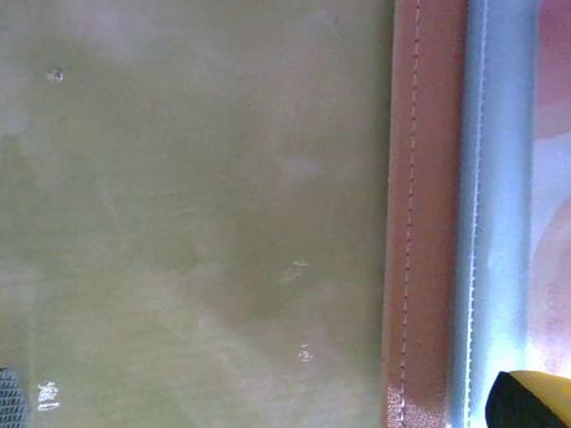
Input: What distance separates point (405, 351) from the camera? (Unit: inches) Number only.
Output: 4.0
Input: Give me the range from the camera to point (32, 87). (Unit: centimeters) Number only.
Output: 8.4
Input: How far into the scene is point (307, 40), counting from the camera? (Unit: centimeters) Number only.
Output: 9.4
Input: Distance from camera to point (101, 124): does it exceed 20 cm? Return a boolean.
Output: False
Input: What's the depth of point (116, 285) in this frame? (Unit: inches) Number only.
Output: 3.6
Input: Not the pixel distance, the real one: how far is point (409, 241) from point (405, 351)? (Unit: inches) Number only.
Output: 0.9
